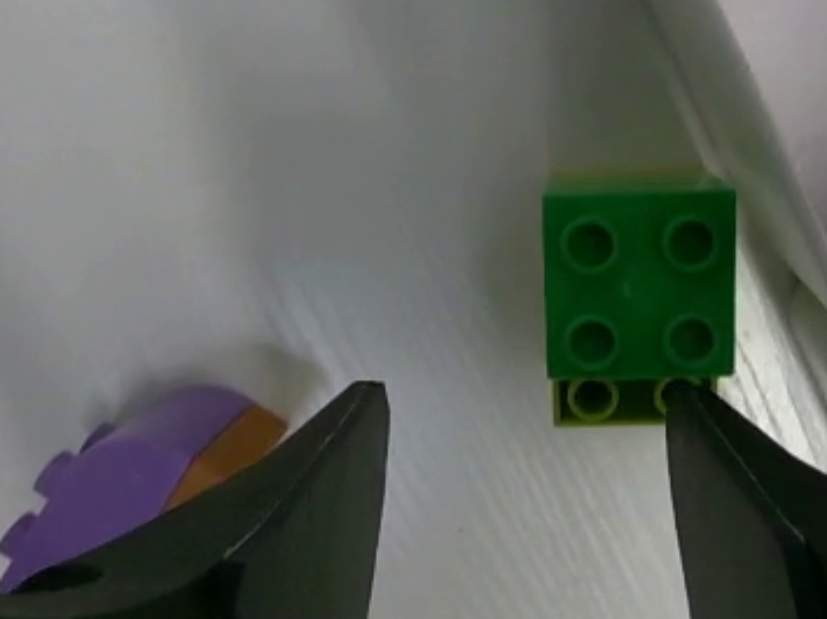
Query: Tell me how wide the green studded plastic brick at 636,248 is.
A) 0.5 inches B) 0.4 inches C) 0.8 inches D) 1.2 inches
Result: D
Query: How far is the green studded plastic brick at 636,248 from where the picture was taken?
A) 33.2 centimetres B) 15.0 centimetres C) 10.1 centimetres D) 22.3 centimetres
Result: B
